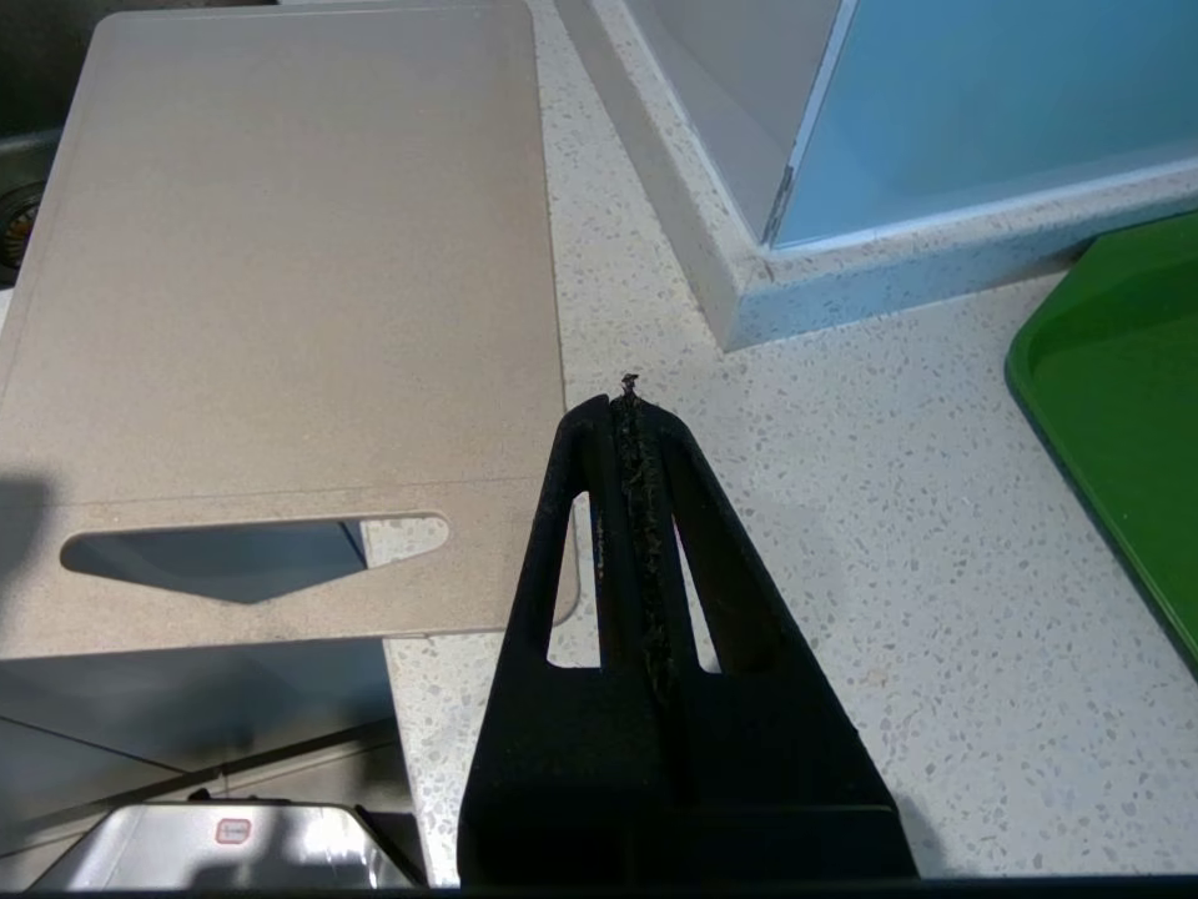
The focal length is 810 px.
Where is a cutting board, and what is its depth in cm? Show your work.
Location: (277, 357)
Edges: (1, 340), (555, 306)
Size in the image = √((555 − 1)² + (340 − 306)²) = 555 px
Physical size ≈ 24.2 cm
Distance from the camera = focal length × physical size / size in the image = 810 × 24.2 / 555 = 35.3 cm
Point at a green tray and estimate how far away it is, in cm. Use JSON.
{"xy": [1176, 347], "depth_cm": 34.3}
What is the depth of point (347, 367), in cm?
33.6
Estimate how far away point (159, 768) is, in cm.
86.5
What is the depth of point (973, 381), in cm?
33.6
